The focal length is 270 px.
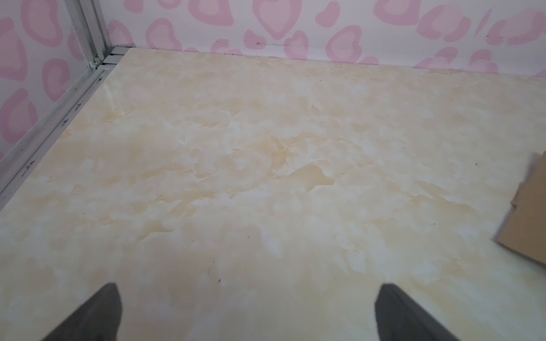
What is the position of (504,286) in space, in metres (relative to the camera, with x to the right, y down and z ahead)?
(0.168, 0.078, 0.223)

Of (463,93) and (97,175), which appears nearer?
(97,175)

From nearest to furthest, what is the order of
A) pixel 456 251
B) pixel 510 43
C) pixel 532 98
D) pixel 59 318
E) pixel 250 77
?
pixel 59 318 < pixel 456 251 < pixel 250 77 < pixel 532 98 < pixel 510 43

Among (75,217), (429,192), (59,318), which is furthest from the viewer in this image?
(429,192)

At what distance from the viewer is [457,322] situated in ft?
0.663

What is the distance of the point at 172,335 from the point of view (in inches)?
6.82

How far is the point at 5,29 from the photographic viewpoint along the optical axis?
0.266m

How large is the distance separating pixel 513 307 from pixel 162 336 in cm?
24.0

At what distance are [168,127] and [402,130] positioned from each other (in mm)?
268

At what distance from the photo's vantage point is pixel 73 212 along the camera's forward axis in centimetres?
21.4

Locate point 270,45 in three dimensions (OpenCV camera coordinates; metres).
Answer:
(-0.006, -0.192, 0.430)

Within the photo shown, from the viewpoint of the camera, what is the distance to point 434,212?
259 millimetres

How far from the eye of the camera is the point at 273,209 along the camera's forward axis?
239mm

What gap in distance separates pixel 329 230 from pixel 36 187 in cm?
25.8

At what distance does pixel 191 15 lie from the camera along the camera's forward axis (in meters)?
0.393

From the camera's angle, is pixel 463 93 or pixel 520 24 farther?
pixel 520 24

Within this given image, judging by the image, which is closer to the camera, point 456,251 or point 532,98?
point 456,251

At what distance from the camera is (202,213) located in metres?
0.228

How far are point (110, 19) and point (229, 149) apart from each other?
0.319 m

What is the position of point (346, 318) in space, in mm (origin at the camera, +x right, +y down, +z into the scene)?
(47, 91, 194)

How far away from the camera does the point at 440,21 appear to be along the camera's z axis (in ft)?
1.353

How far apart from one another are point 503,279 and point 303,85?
0.266 m

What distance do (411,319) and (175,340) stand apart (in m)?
0.146
